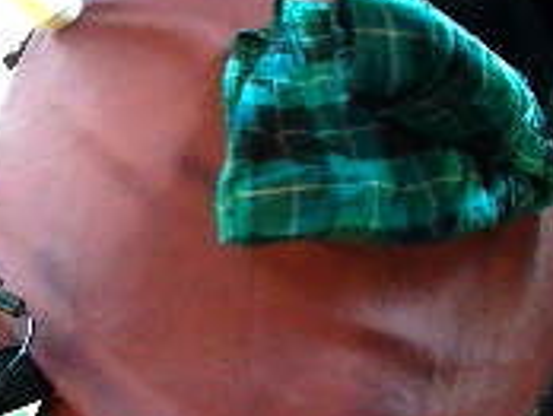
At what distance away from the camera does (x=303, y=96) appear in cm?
15.9

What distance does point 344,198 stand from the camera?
5.10 inches

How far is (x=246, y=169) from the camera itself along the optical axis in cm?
12.5

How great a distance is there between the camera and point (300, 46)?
0.552 feet

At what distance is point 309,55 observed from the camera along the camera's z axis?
168 mm

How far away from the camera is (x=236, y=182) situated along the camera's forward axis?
12.2 centimetres

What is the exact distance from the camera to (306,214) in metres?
0.127

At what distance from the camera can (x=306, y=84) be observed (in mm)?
162
